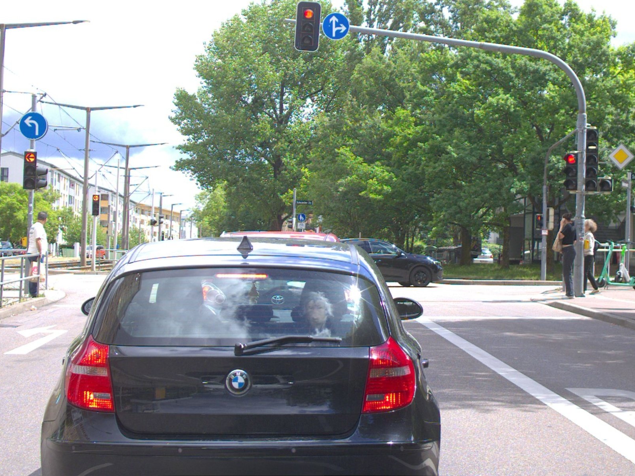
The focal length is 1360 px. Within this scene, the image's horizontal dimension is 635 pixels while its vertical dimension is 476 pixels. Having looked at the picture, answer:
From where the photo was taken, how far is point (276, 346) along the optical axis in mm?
5319

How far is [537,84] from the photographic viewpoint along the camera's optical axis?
6091cm

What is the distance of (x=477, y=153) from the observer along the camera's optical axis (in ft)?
183

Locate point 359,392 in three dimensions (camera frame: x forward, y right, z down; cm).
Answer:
(539, 17, 61)

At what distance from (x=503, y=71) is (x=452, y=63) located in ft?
13.2

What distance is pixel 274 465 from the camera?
17.2 ft

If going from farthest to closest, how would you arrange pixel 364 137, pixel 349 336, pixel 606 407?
pixel 364 137
pixel 606 407
pixel 349 336

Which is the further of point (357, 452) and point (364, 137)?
point (364, 137)

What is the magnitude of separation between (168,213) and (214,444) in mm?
61523

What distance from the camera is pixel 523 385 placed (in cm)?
1328

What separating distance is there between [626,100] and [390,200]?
1381 cm

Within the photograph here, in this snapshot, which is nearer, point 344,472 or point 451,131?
point 344,472

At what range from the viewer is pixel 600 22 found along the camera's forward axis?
201 feet

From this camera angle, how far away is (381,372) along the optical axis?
215 inches

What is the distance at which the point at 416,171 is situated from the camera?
2559 inches

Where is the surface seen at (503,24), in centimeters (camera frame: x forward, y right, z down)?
(5892, 807, -920)

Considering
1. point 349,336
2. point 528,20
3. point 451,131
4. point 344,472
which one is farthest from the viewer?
point 528,20

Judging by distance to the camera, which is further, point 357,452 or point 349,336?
point 349,336

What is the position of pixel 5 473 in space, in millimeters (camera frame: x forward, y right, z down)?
(8198, -1878, 1409)

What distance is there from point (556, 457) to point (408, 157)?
5756cm

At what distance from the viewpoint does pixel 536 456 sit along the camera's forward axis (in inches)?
353

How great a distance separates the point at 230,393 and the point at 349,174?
215 feet

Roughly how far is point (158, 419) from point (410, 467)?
3.35ft
